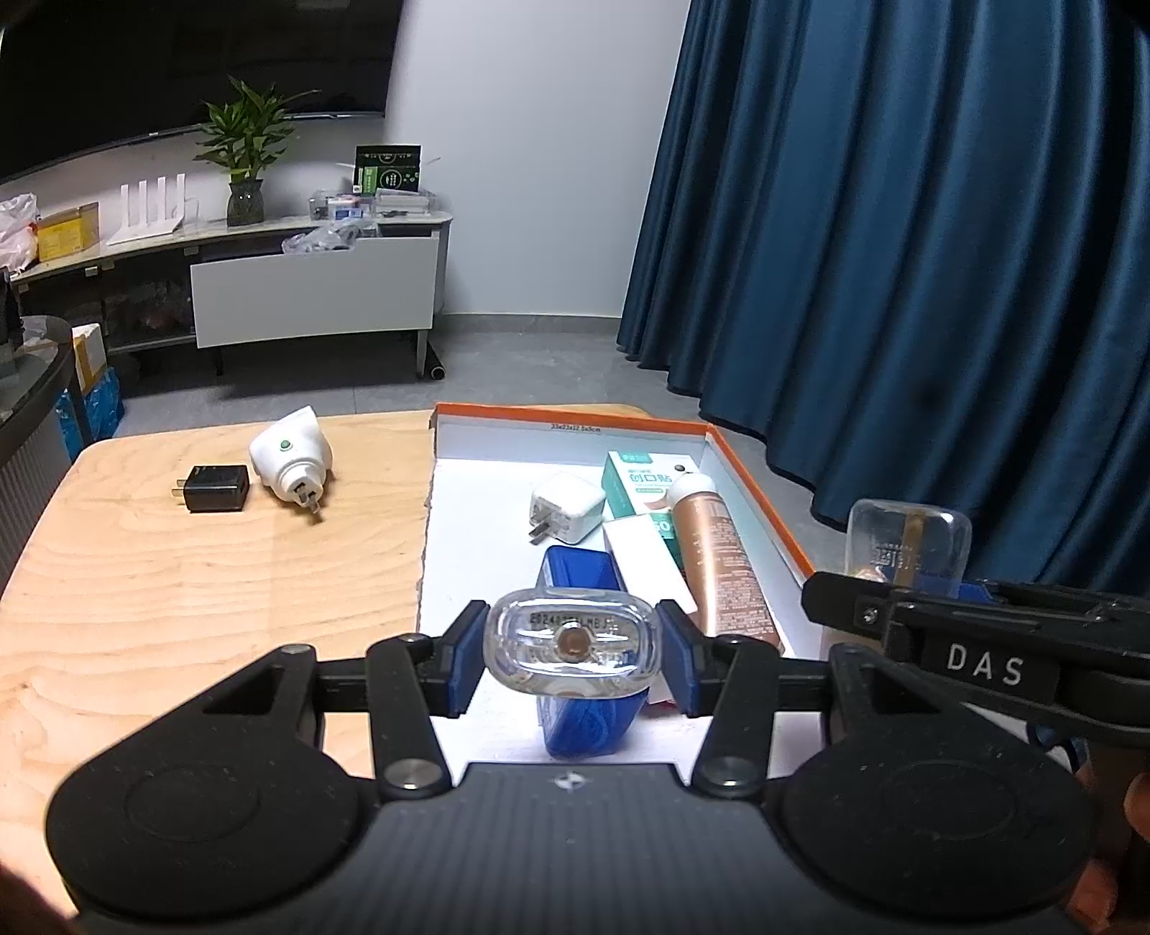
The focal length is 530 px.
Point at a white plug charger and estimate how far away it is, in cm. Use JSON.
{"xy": [565, 515], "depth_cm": 33.8}
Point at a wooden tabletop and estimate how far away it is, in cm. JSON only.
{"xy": [180, 598], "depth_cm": 24.6}
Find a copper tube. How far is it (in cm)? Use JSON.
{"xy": [723, 569], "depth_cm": 29.0}
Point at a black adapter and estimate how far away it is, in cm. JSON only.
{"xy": [214, 487], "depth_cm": 30.7}
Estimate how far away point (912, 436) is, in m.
0.95
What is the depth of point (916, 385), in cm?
90.1
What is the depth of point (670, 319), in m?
1.63
